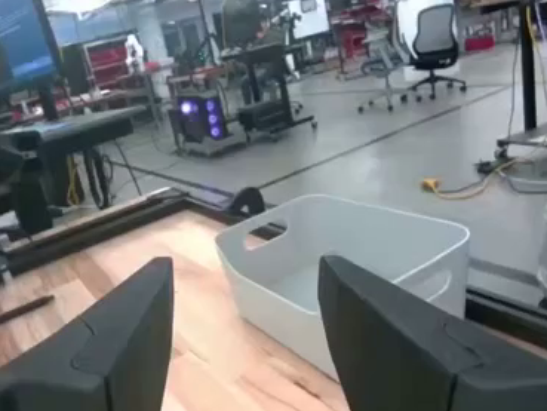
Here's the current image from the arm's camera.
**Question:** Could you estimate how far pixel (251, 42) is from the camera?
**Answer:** Close to 497.5 centimetres.

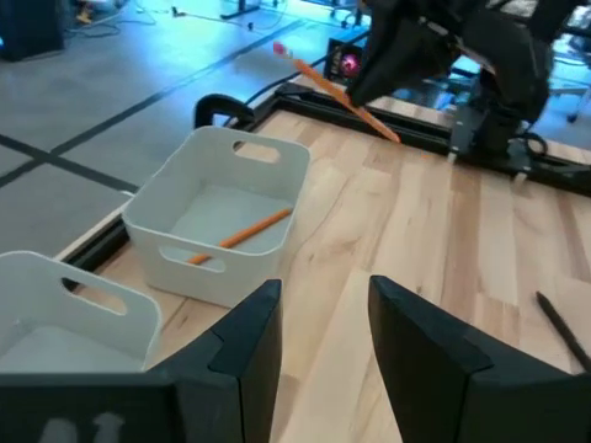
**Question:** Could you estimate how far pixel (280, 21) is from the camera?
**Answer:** Close to 435.7 centimetres.

